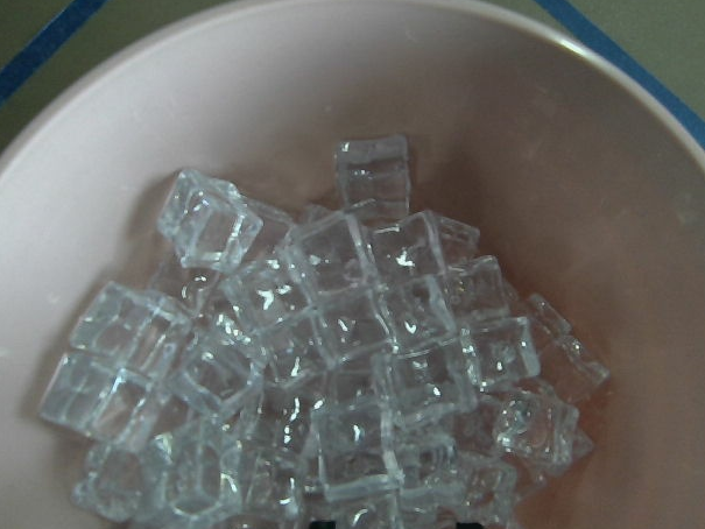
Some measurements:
What depth would a depth sensor at the camera report for the spot at pixel column 578, row 84? Measure in m.
0.135 metres
The spot at pixel column 166, row 4 from the spot at pixel column 295, row 456, distance? Measure in m.
0.182 metres
What is the distance between the camera and the spot at pixel column 643, row 475? Measure in m.
0.164 metres
